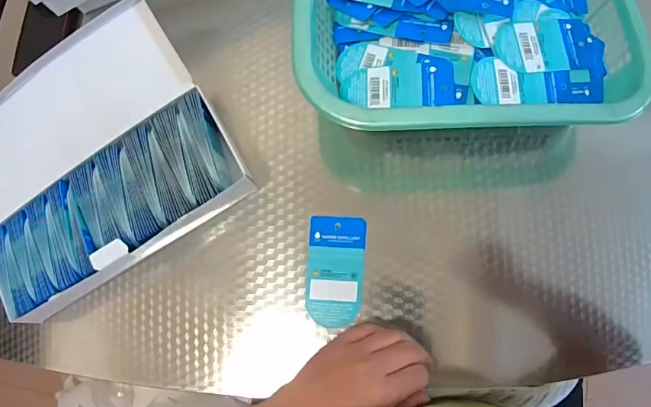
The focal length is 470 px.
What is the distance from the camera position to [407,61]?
1.244 ft

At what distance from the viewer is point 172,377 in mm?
2695

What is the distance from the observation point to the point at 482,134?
2.016 feet

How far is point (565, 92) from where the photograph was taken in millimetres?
354

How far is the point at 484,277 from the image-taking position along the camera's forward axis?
562mm

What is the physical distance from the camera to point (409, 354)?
13.22 inches

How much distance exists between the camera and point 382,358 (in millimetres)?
324

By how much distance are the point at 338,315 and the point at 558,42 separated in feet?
0.994

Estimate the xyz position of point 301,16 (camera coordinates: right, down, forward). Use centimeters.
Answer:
(-1.8, -14.5, 34.4)

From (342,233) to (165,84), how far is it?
0.202 metres

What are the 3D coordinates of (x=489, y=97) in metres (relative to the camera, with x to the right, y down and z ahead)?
(0.132, -0.083, 0.351)

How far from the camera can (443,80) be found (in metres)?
0.367

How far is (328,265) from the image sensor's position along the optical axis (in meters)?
0.402

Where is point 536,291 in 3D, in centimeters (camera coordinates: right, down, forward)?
(26.9, 11.5, 55.0)
